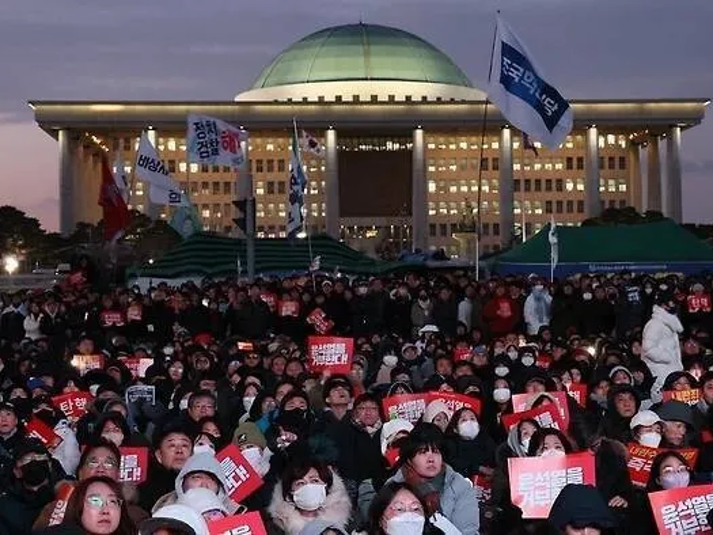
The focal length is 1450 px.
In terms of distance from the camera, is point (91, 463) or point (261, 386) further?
point (261, 386)

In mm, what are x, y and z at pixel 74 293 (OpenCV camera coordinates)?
(-4490, 421, 23077)

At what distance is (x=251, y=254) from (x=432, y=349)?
8.14 metres

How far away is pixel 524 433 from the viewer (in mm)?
8100

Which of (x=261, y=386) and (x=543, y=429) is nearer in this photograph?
(x=543, y=429)

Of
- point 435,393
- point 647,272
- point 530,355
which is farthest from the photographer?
point 647,272

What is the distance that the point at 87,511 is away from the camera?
5.82m

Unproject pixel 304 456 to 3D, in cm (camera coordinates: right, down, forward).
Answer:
(-26, 96, 734)

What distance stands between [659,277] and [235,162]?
9.86 m

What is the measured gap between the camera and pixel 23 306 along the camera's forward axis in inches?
895

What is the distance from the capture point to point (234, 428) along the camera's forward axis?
36.1 ft

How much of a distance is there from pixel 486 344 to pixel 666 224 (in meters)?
14.4

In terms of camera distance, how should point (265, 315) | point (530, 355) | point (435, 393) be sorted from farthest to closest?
point (265, 315) > point (530, 355) > point (435, 393)

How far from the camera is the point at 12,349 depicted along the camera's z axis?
689 inches

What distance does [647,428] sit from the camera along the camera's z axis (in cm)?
855

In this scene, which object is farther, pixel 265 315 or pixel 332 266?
pixel 332 266

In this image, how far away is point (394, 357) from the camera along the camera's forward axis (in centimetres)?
1515

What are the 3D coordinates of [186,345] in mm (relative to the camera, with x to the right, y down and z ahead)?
(-1820, 837, 15550)

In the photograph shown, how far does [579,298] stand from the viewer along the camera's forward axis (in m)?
22.1

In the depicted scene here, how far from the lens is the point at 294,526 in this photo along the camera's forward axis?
669cm

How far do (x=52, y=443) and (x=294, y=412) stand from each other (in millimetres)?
1618

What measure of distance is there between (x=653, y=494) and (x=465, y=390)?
15.2 ft

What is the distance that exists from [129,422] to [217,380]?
2.82 meters
